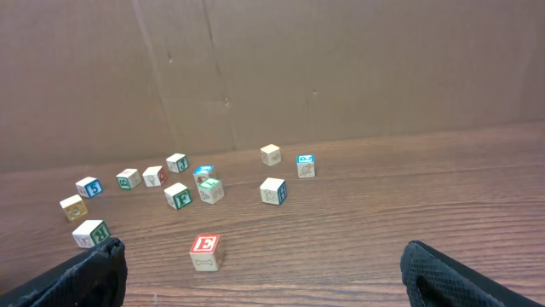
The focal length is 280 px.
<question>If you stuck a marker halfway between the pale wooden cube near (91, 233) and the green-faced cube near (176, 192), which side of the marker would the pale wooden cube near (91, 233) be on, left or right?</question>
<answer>Left</answer>
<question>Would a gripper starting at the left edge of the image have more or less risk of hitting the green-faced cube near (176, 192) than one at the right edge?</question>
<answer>More</answer>
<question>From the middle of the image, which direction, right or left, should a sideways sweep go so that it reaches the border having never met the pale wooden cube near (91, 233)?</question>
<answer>Right</answer>
